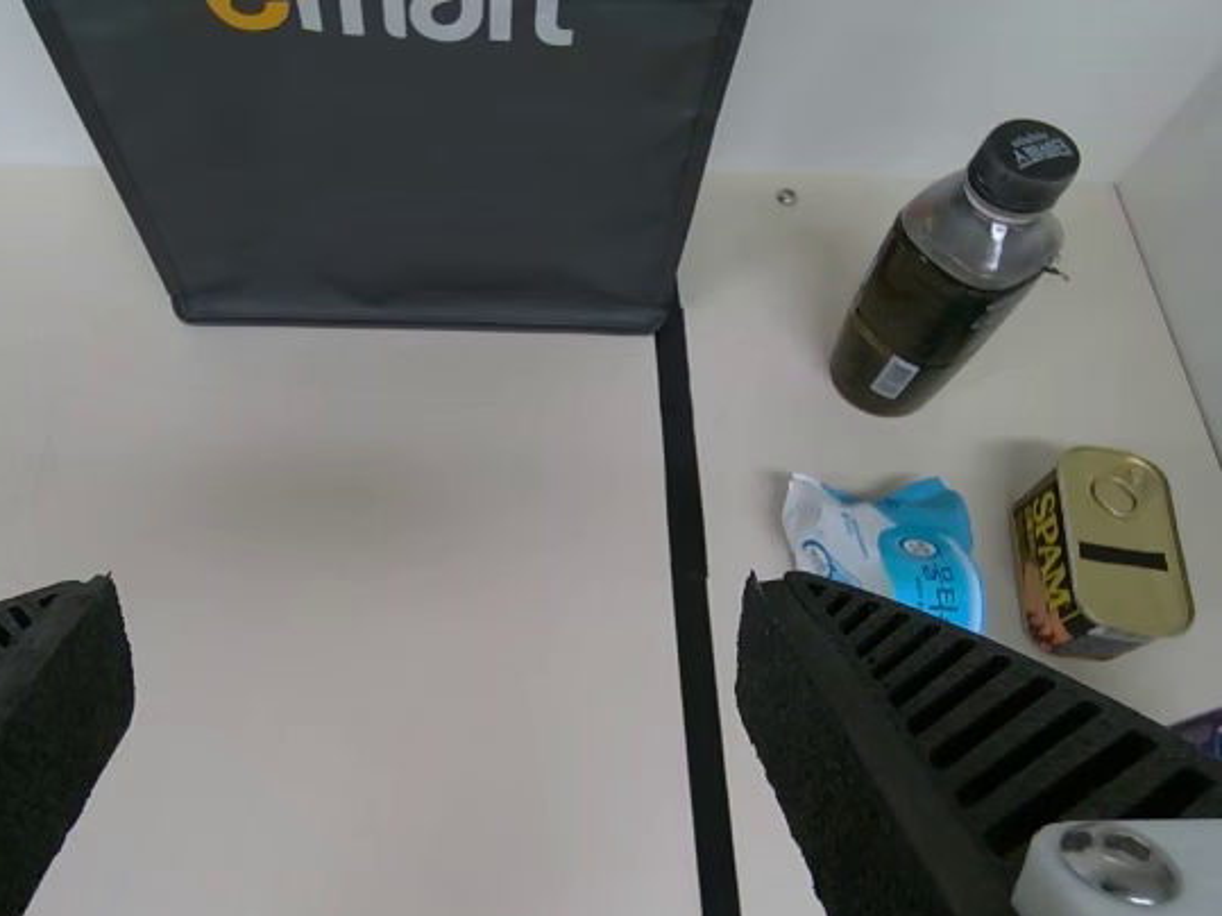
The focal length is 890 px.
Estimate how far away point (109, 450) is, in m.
0.51
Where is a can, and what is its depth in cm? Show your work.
Location: (1102, 588)
Edges: (1074, 447), (1117, 656)
Size in pixels = sqrt((1117 - 1074)**2 + (656 - 447)**2) = 213 px
True size ~ 11.1 cm
Distance = focal length * true size / size in pixels = 890 * 11.1 / 213 = 46.4 cm
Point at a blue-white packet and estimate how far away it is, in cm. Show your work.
Location: (896, 545)
Edges: (788, 494), (971, 560)
Size in pixels = sqrt((971 - 788)**2 + (560 - 494)**2) = 195 px
True size ~ 9.4 cm
Distance = focal length * true size / size in pixels = 890 * 9.4 / 195 = 42.9 cm
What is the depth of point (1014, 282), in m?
0.42
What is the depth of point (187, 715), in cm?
44.0
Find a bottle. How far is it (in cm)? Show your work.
Location: (973, 243)
Edges: (842, 391), (1064, 137)
Size in pixels = sqrt((1064 - 842)**2 + (391 - 137)**2) = 337 px
True size ~ 16.9 cm
Distance = focal length * true size / size in pixels = 890 * 16.9 / 337 = 44.6 cm
